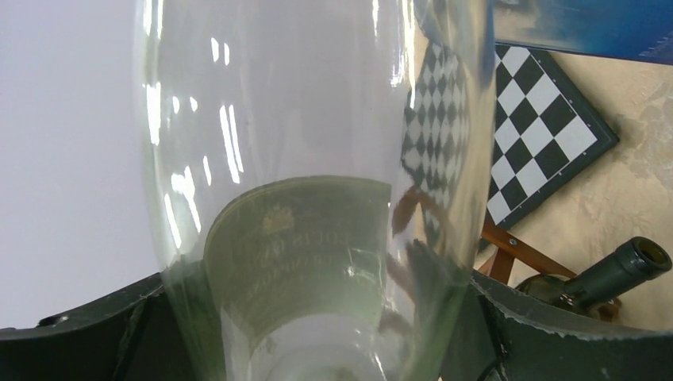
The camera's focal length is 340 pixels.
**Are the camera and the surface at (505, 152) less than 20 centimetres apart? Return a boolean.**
False

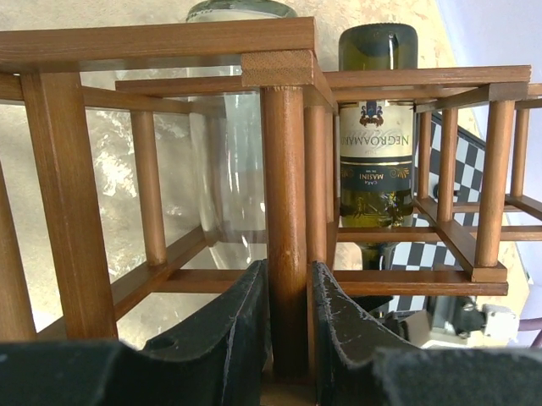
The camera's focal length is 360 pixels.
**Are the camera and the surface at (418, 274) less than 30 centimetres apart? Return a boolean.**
True

